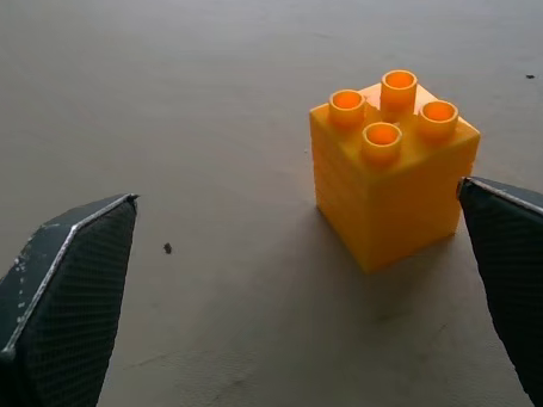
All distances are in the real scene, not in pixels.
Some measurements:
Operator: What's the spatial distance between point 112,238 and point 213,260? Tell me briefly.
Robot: It's about 2.8 inches.
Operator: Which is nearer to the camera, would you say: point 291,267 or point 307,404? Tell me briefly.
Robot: Looks like point 307,404.
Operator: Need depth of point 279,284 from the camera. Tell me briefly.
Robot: Depth: 5.8 inches.
